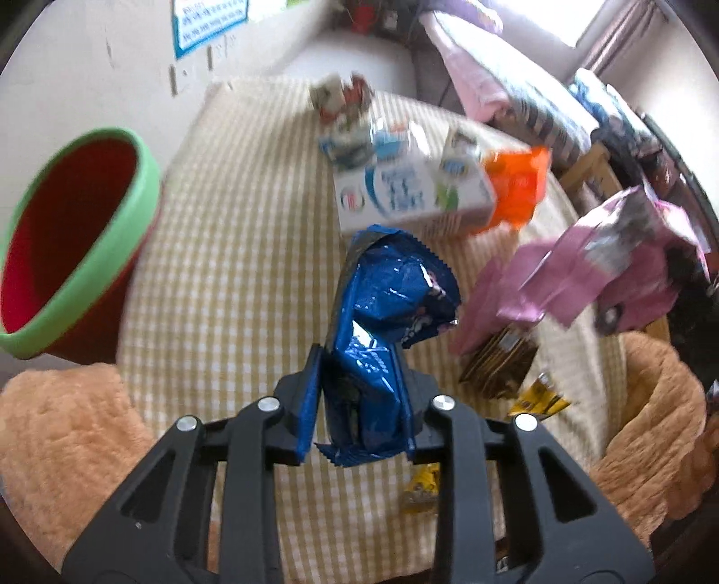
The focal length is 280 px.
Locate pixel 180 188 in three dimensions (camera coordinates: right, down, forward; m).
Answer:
(-0.155, -0.082, 0.195)

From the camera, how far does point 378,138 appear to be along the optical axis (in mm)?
197

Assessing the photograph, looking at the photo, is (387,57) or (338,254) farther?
(387,57)

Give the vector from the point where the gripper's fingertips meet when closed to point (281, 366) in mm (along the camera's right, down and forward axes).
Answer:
(-49, 19, 38)

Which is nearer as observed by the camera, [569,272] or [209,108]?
[569,272]

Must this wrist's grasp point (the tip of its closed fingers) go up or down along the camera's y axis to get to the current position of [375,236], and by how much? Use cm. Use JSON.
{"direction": "up", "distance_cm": 5.8}

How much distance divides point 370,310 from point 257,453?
0.241 feet

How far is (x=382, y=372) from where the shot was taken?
0.095 metres

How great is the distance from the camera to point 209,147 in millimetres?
221

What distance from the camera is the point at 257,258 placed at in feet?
0.631

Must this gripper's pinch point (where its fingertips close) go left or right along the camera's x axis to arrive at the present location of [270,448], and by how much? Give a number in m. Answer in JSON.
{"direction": "left", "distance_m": 0.024}

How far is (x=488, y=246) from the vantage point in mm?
260

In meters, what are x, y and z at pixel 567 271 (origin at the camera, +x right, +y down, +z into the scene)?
(0.098, -0.005, 0.102)

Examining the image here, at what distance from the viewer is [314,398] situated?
3.46 inches

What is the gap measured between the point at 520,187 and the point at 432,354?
0.573 ft

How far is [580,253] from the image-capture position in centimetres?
9.8

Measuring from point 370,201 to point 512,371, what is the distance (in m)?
0.158

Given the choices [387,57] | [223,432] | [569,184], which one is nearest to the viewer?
[223,432]

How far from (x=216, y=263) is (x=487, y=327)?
0.663ft

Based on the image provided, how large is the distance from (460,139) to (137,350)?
1.173ft

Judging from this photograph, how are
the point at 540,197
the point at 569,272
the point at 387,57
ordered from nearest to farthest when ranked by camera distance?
the point at 569,272 < the point at 540,197 < the point at 387,57

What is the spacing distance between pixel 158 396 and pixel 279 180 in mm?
197

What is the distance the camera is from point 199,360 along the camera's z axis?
15.3 centimetres

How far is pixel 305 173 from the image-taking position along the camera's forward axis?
0.774 ft

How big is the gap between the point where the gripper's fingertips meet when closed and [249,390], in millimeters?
80

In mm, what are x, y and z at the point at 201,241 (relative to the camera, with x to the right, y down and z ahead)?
(-119, -31, 185)

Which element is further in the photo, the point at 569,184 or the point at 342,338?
the point at 569,184
